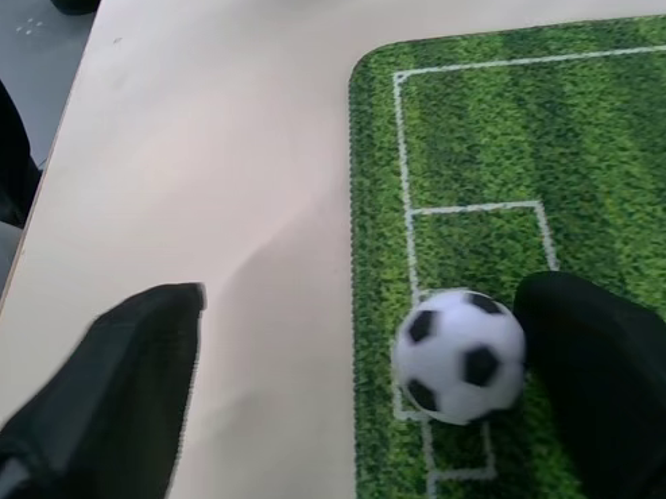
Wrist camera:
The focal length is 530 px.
Q1. Along the viewing direction, how far away is the point at <322, 313>? Answer in inches.
A1. 4.7 inches

Q2. Which one is closer to the lens, the point at <336, 7> or the point at <379, 81>, in this image?
A2. the point at <379, 81>

Q3. Is the point at <329, 339> or is the point at <286, 120> the farther one from the camera?
A3. the point at <286, 120>

Q4. So how far away from us is the point at <120, 174> in this picture? Answer in inches.
A4. 6.1 inches

Q5. For this image, determine the depth of the point at <174, 95>. Answer in inches.
A5. 6.8 inches

Q6. I'd like to know the distance between the point at <379, 81> and the point at <174, 95>. Answer in inches.
A6. 2.6 inches

Q7. How far is it from the point at <336, 7> over to the point at <322, 313>? Answer in inches.
A7. 4.6 inches

